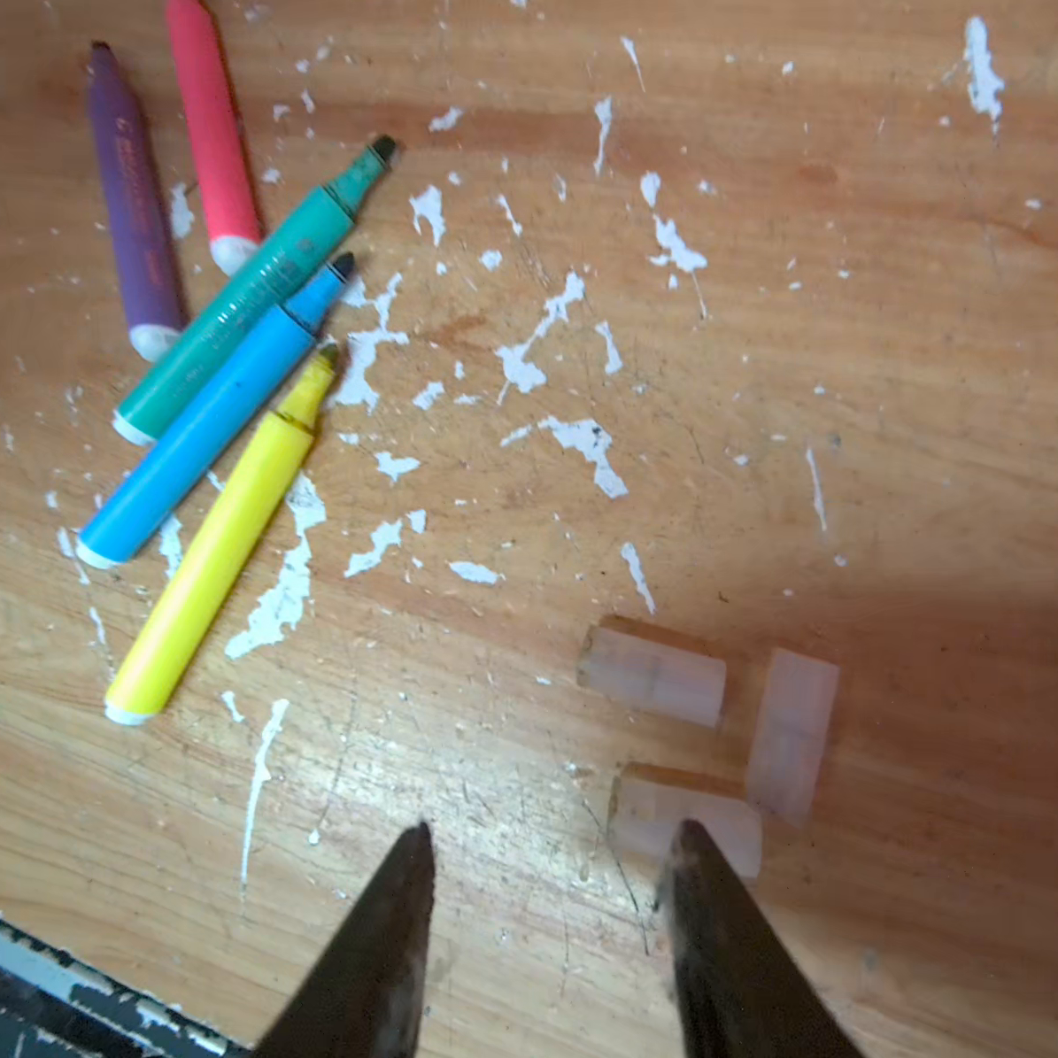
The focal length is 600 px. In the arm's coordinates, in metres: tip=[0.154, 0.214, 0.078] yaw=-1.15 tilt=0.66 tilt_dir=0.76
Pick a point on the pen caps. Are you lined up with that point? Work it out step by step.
Pen caps: at (651, 675)
Spot straight below the gripper: (608, 755)
Error right in the picture ≈ 0.013 m
Error up in the picture ≈ 0.020 m
Picture right, in the arm's axes = (cos(yaw), sin(yaw)) = (cos(-1.15), sin(-1.15)) = (0.408, -0.913)
Picture up, in the arm's axes = (-sin(yaw), cos(yaw)) = (0.913, 0.408)
Move = error right × picture right + error up × picture up = 0.013 × (0.408, -0.913) + 0.020 × (0.913, 0.408) = (0.024, -0.004) m
Goal = tip + move = (0.154, 0.214) + (0.024, -0.004) = (0.178, 0.210) m
Distance to move = √(0.024² + (-0.004)²) = 0.024 m
Lined up (within 0.02 m)? 0.024 ≥ 0.02, so no
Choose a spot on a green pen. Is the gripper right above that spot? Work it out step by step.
Green pen: at (257, 286)
Spot straight below the gripper: (608, 755)
Error right in the picture ≈ -0.107 m
Error up in the picture ≈ 0.131 m
Picture right, in the arm's axes = (cos(yaw), sin(yaw)) = (cos(-1.15), sin(-1.15)) = (0.408, -0.913)
Picture up, in the arm's axes = (-sin(yaw), cos(yaw)) = (0.913, 0.408)
Move = error right × picture right + error up × picture up = -0.107 × (0.408, -0.913) + 0.131 × (0.913, 0.408) = (0.076, 0.151) m
Goal = tip + move = (0.154, 0.214) + (0.076, 0.151) = (0.230, 0.365) m
Distance to move = √(0.076² + 0.151²) = 0.169 m
Lined up (within 0.02 m)? 0.169 ≥ 0.02, so no
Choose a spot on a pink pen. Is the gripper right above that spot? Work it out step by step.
Pink pen: at (211, 129)
Spot straight below the gripper: (608, 755)
Error right in the picture ≈ -0.130 m
Error up in the picture ≈ 0.187 m
Picture right, in the arm's axes = (cos(yaw), sin(yaw)) = (cos(-1.15), sin(-1.15)) = (0.408, -0.913)
Picture up, in the arm's axes = (-sin(yaw), cos(yaw)) = (0.913, 0.408)
Move = error right × picture right + error up × picture up = -0.130 × (0.408, -0.913) + 0.187 × (0.913, 0.408) = (0.118, 0.195) m
Goal = tip + move = (0.154, 0.214) + (0.118, 0.195) = (0.272, 0.409) m
Distance to move = √(0.118² + 0.195²) = 0.228 m
Lined up (within 0.02 m)? 0.228 ≥ 0.02, so no
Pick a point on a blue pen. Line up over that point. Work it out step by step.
Blue pen: at (211, 414)
Spot straight below the gripper: (608, 755)
Error right in the picture ≈ -0.121 m
Error up in the picture ≈ 0.092 m
Picture right, in the arm's axes = (cos(yaw), sin(yaw)) = (cos(-1.15), sin(-1.15)) = (0.408, -0.913)
Picture up, in the arm's axes = (-sin(yaw), cos(yaw)) = (0.913, 0.408)
Move = error right × picture right + error up × picture up = -0.121 × (0.408, -0.913) + 0.092 × (0.913, 0.408) = (0.035, 0.148) m
Goal = tip + move = (0.154, 0.214) + (0.035, 0.148) = (0.189, 0.362) m
Distance to move = √(0.035² + 0.148²) = 0.152 m
Lined up before moving (within 0.02 m)? 0.152 ≥ 0.02, so no
